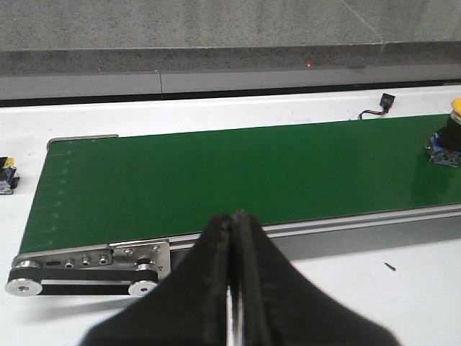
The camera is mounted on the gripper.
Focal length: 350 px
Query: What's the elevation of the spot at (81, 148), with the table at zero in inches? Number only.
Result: 2.7
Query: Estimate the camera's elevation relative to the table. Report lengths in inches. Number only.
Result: 13.5
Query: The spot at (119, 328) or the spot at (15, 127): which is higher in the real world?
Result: spot at (119, 328)
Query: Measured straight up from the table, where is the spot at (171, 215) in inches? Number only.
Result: 2.7
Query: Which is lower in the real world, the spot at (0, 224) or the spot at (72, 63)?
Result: spot at (0, 224)
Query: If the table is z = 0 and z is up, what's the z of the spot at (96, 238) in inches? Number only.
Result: 2.7
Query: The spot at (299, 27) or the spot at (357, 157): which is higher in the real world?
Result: spot at (299, 27)
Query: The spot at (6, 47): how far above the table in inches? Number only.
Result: 3.8
